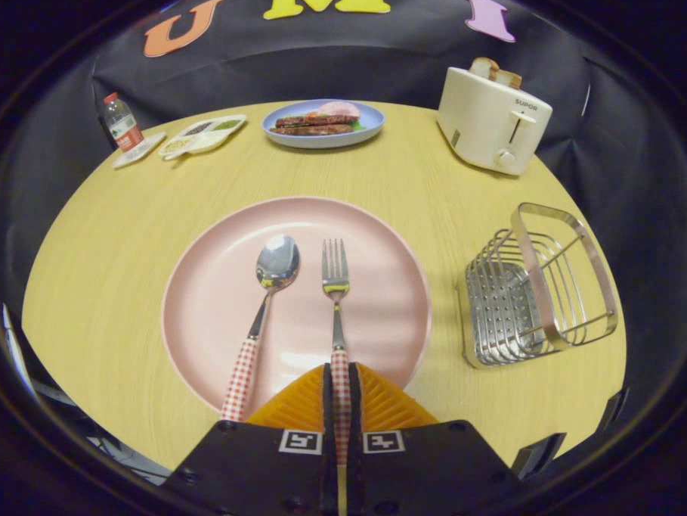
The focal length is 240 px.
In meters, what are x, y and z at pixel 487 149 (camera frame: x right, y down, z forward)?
(0.199, -0.174, 0.261)

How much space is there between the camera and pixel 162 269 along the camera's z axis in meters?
0.189

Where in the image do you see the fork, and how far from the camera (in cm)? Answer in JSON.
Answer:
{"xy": [335, 287], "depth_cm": 18.0}

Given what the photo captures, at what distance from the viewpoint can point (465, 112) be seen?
0.244 m

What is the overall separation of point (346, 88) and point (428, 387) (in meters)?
0.717

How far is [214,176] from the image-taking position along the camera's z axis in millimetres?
278

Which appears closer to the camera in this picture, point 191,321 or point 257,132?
point 191,321

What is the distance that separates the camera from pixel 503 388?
0.134m

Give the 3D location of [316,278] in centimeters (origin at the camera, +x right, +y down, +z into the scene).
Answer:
(-2.1, 1.8, 18.6)

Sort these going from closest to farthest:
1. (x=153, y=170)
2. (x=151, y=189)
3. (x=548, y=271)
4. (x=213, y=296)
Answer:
(x=213, y=296) → (x=548, y=271) → (x=151, y=189) → (x=153, y=170)

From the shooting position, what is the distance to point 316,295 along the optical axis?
0.581 feet

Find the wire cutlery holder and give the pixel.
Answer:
(539,287)

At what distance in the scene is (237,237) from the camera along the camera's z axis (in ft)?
0.650

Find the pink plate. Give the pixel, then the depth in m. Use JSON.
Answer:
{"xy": [387, 234], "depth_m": 0.188}

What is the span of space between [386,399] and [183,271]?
0.175 metres

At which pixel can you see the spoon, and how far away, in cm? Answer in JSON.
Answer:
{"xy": [270, 287], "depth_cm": 17.7}

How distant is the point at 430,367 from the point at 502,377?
0.069 metres

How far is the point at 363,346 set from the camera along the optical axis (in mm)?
153

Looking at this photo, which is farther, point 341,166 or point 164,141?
point 164,141

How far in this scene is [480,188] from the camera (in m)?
0.276

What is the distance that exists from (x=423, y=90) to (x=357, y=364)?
2.363 ft
